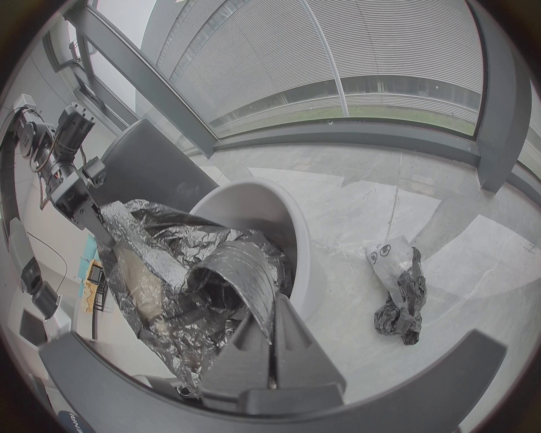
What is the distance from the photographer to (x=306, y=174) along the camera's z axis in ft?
1.510

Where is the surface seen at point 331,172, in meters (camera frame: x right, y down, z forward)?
(0.185, -0.135, 0.415)

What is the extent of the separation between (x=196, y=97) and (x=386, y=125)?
0.968 m

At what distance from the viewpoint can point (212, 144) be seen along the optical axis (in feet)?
3.246

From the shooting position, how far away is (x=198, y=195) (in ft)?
1.383

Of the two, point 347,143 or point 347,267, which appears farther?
point 347,143

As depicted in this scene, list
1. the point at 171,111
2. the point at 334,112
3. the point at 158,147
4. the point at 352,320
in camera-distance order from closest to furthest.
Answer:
the point at 352,320 → the point at 158,147 → the point at 334,112 → the point at 171,111

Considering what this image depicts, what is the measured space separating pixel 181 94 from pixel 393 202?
1226 millimetres

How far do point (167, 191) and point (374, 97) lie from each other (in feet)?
2.166

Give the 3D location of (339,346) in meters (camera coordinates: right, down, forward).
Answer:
(0.136, 0.252, 0.212)

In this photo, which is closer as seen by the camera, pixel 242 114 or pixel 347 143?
pixel 347 143

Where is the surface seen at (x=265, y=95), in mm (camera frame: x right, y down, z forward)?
(-19, -504, 495)

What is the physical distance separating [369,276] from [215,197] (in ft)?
1.075

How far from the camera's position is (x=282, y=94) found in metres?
0.462

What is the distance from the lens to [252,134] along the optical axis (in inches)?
28.54

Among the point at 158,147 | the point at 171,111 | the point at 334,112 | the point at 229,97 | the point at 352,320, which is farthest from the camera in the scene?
the point at 171,111

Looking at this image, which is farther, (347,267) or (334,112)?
(334,112)

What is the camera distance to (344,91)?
34.0 cm

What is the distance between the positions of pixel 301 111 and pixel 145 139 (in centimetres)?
54.5

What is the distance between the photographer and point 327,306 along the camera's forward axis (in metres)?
0.265

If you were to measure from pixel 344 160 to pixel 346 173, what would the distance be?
2.13 inches

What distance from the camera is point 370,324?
0.676ft

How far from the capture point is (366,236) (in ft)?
0.952
